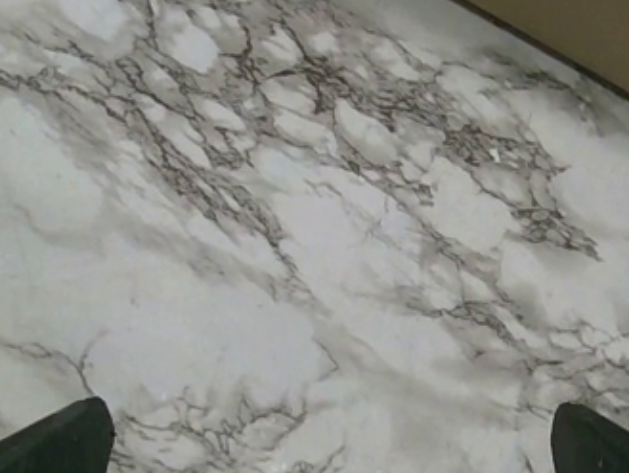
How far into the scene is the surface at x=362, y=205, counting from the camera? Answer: 14.4 inches
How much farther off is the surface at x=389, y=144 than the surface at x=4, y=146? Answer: 3.4 inches
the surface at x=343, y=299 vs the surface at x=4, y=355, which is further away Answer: the surface at x=343, y=299
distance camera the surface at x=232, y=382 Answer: 12.3 inches
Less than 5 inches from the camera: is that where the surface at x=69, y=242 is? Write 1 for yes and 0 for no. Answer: 0
